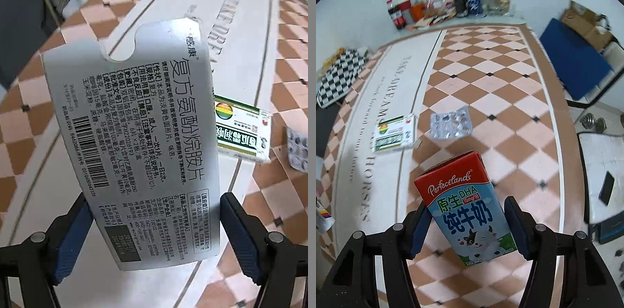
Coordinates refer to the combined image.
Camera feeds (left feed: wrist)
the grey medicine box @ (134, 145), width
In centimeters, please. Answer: Roughly 6.1 centimetres
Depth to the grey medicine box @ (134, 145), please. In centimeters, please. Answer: Roughly 8.0 centimetres
